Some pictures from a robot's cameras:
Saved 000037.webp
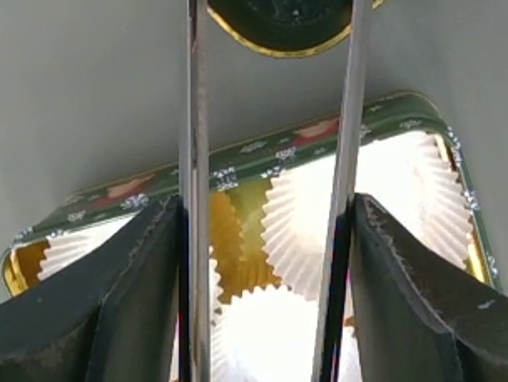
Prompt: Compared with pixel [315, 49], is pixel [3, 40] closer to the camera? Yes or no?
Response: No.

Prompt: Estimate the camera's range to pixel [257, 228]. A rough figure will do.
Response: 10 inches.

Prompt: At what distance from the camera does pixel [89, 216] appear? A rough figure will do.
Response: 9 inches.

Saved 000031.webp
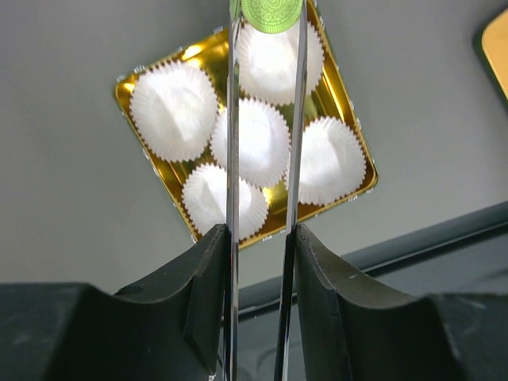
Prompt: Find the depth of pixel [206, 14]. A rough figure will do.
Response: 11 inches.

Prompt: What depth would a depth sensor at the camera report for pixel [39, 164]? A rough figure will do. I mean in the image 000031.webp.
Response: 12 inches.

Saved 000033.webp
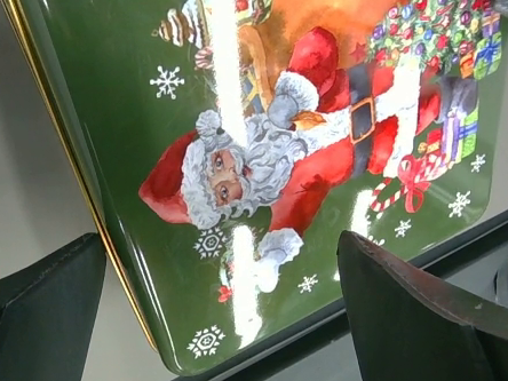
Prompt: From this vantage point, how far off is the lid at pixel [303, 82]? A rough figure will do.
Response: 7 inches.

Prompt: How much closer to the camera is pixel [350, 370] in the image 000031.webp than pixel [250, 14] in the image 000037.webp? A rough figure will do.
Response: 7 inches.

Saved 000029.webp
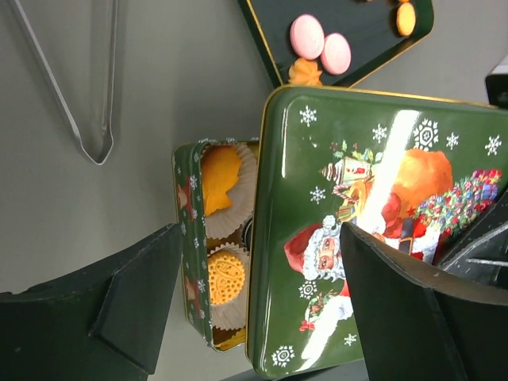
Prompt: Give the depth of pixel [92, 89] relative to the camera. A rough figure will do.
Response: 9 inches.

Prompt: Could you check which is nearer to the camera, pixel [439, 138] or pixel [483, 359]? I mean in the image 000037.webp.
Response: Pixel [483, 359].

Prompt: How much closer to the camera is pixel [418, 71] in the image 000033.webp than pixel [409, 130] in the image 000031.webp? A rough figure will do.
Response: 5 inches.

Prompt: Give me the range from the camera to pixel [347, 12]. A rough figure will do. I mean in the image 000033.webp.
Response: 6 inches.

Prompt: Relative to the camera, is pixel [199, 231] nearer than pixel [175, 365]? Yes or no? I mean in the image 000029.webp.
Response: Yes.

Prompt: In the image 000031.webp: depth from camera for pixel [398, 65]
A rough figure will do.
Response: 12 inches.

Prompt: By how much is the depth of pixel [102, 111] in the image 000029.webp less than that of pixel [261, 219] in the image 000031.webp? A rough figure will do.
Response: 2 inches.

